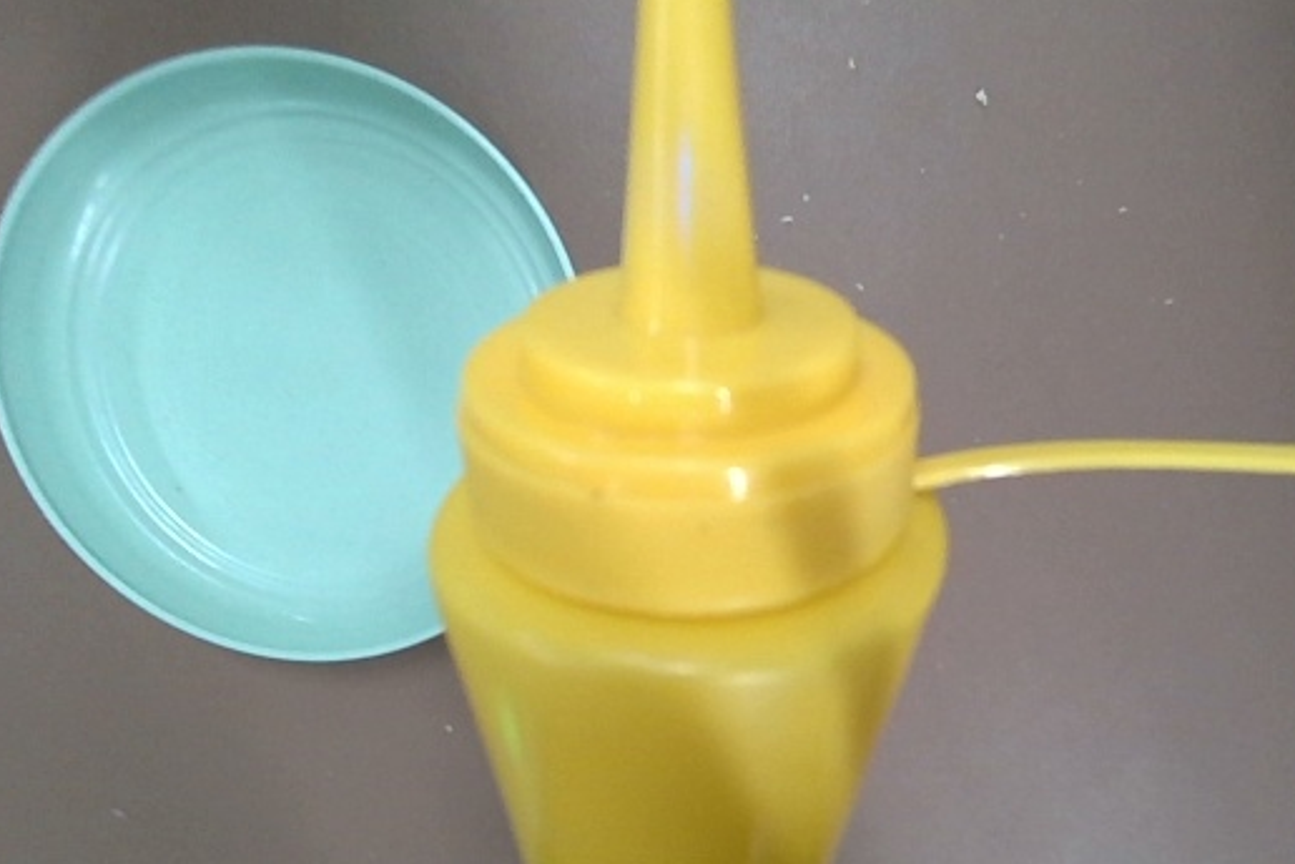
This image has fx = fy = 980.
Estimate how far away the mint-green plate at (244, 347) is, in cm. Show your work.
True span ≈ 19.6 cm
Edge pixels: (150, 612), (353, 60)
Span in the image = √((353 − 150)² + (612 − 60)²) = 588 px
Distance = focal length × true span / span in the image = 980 × 19.6 / 588 = 32.7 cm
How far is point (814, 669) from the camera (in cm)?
7.2
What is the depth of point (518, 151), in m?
0.333
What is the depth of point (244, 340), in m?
0.338
